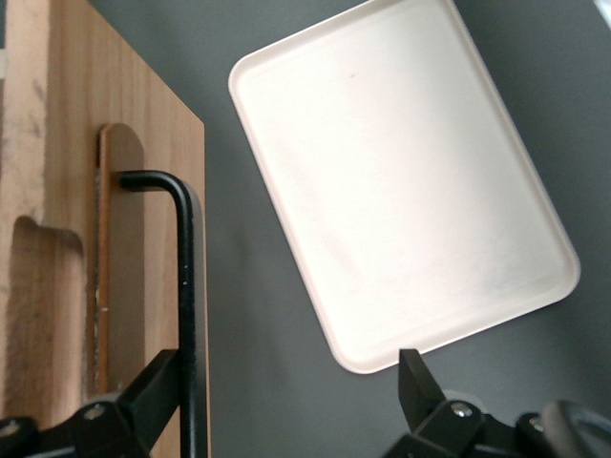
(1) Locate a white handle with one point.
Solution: I'd need a view that shows the white handle, and this one doesn't.
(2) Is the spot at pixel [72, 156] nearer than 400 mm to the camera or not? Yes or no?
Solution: yes
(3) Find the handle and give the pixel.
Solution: [185, 286]
